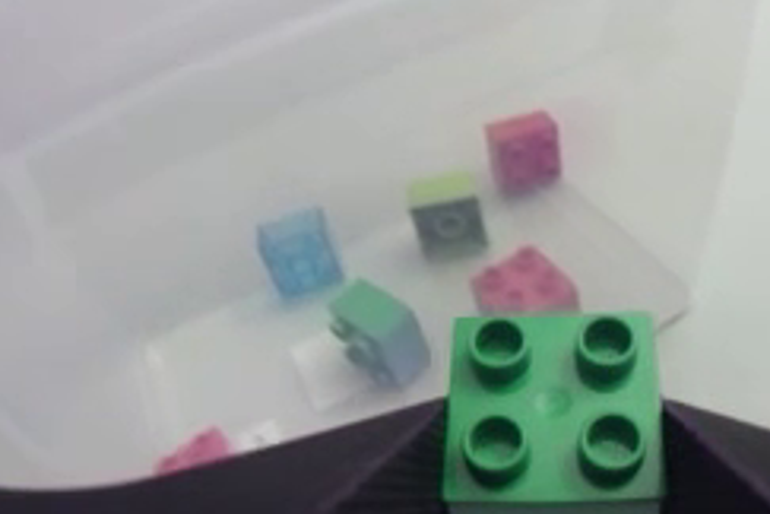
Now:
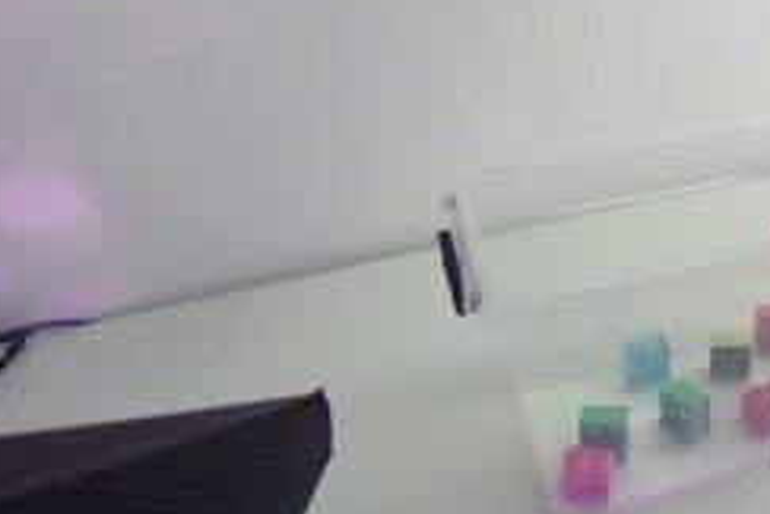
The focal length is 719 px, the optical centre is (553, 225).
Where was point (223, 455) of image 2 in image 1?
on the gripper
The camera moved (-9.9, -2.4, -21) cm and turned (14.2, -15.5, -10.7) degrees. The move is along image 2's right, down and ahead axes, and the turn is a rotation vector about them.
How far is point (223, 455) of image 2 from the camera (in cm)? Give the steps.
Match in image 1: it moves with the camera, so can't triangulate
Estimated depth: about 7.3 cm
